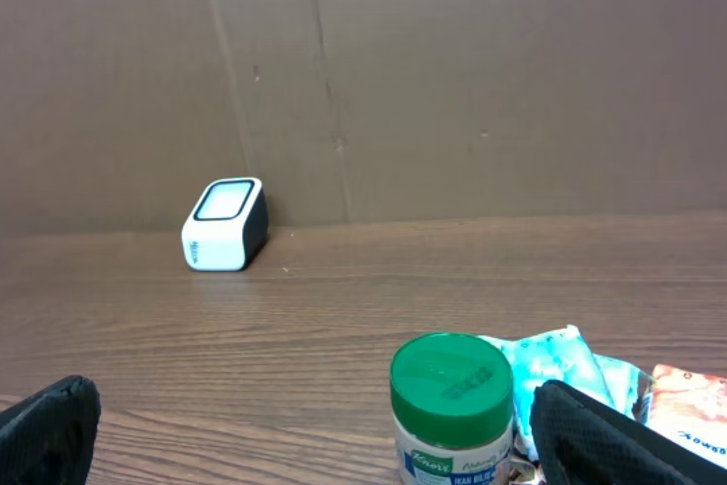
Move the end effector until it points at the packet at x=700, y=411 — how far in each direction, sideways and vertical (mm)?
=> right by 221, down by 127
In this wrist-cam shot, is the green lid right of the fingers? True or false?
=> true
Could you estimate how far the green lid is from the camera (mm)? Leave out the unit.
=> 230
